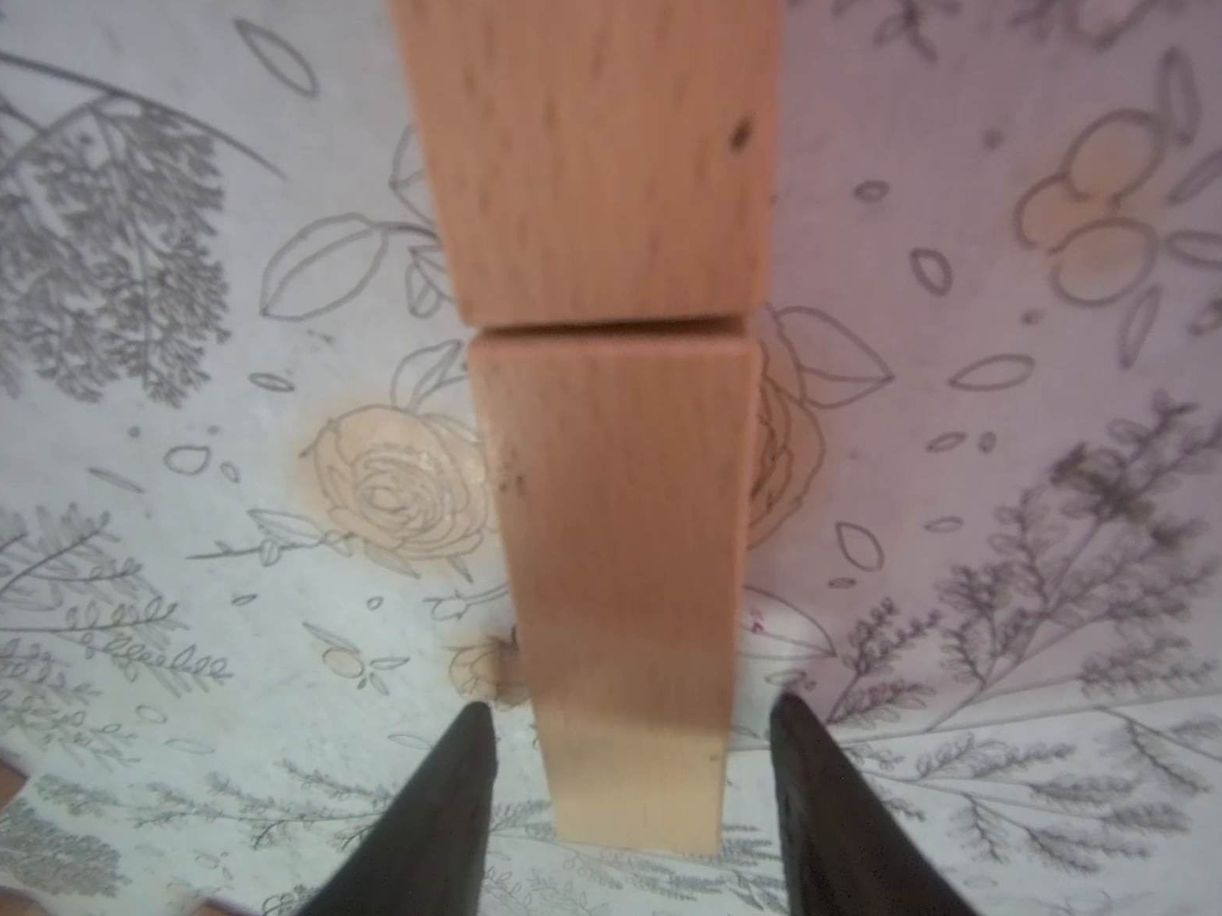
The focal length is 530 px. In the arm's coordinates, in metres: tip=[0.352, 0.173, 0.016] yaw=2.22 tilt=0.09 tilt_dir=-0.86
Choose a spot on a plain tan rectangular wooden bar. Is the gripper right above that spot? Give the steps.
Plain tan rectangular wooden bar: pixel (651, 567)
Spot straight below the gripper: (633, 737)
Gap right in the image ≈ 0.003 m
Gap up in the image ≈ 0.047 m
Image right, in the arm's axes = (cos(yaw), sin(yaw)) = (cos(2.22), sin(2.22)) = (-0.605, 0.797)
Image up, in the arm's axes = (-sin(yaw), cos(yaw)) = (-0.797, -0.605)
Move = gap right × image right + gap up × image up = 0.003 × (-0.605, 0.797) + 0.047 × (-0.797, -0.605) = (-0.039, -0.026) m
New position = tip + move = (0.352, 0.173) + (-0.039, -0.026) = (0.313, 0.147) m
Length of the move = √((-0.039)² + (-0.026)²) = 0.047 m
Lined up (within 0.02 m)? 0.047 ≥ 0.02, so no
